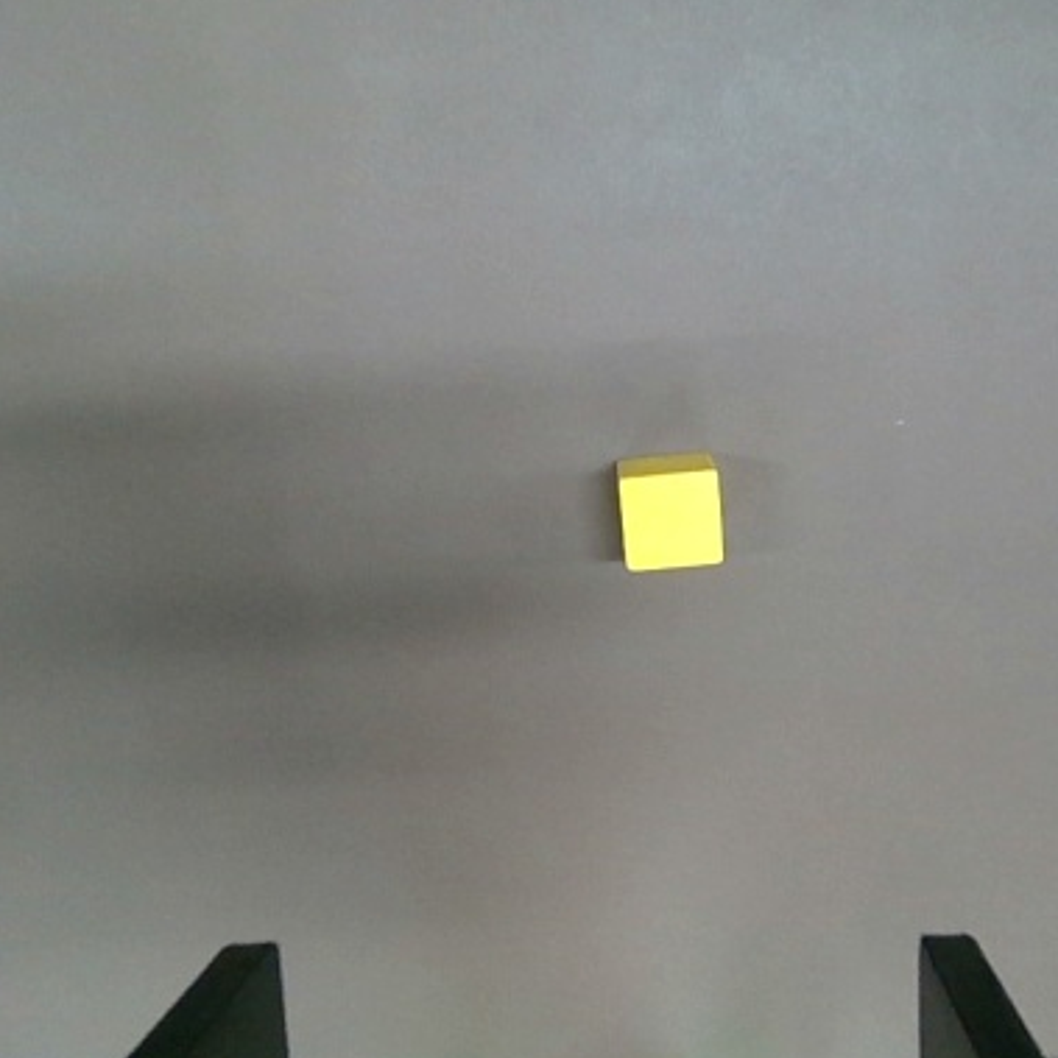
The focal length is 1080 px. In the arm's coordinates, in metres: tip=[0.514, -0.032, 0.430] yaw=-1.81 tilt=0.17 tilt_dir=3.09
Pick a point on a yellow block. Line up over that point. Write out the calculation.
Yellow block: pixel (668, 509)
Going straight down, the gripper lands at: (619, 452)
Error right in the image ~ 0.025 m
Error up in the image ~ -0.021 m
Image right, in the arm's axes = (cos(yaw), sin(yaw)) = (cos(-1.81), sin(-1.81)) = (-0.237, -0.972)
Image up, in the arm's axes = (-sin(yaw), cos(yaw)) = (0.972, -0.237)
Move = error right * image right + error up * image up = 0.025 * (-0.237, -0.972) + (-0.021) * (0.972, -0.237) = (-0.026, -0.019) m
Target = tip + move = (0.514, -0.032) + (-0.026, -0.019) = (0.488, -0.051) m
Distance to move = sqrt((-0.026)**2 + (-0.019)**2) = 0.032 m
Lined up before moving (within 0.02 m)? 0.032 >= 0.02, so no
